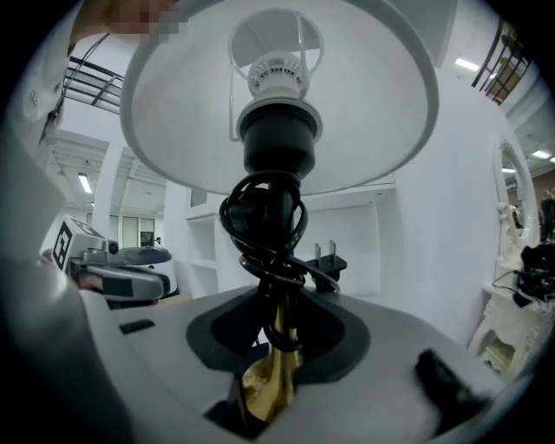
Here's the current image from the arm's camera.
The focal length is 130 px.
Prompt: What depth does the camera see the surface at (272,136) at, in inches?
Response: 3.1 inches

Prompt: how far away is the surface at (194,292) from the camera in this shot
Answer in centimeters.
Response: 67.3 centimeters

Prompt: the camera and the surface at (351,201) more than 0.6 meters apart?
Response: no

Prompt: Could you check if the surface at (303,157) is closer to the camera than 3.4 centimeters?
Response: no

